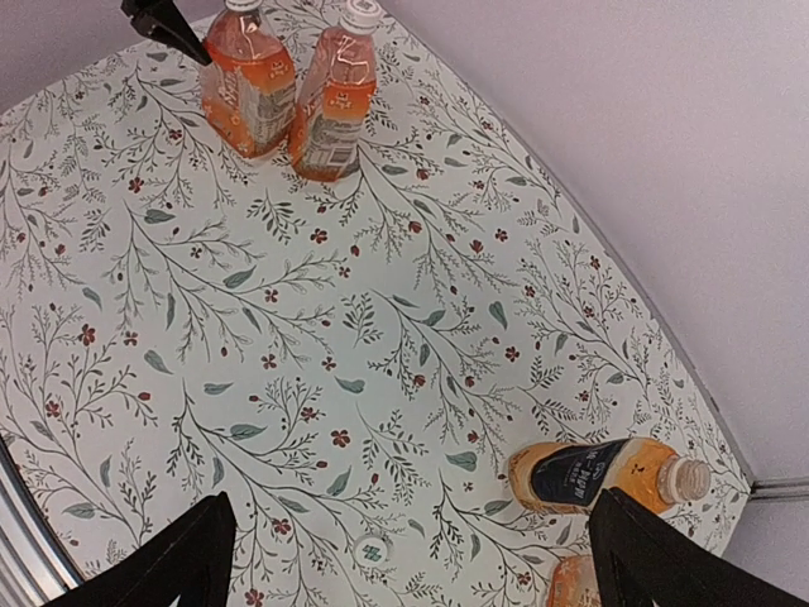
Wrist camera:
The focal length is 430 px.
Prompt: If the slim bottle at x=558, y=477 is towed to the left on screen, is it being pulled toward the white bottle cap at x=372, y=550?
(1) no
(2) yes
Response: 2

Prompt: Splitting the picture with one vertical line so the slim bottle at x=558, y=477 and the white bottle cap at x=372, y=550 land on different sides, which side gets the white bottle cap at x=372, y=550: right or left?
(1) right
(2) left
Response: 2

